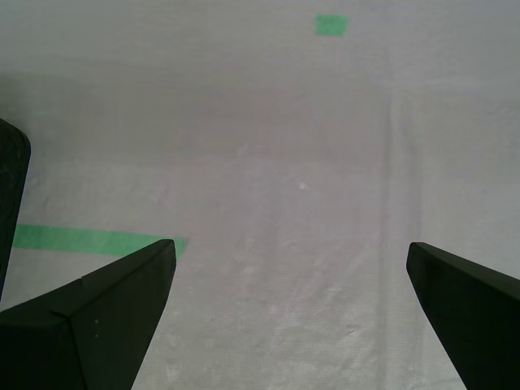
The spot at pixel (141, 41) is 0 centimeters above the tabletop.
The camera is 26 centimeters above the tabletop.
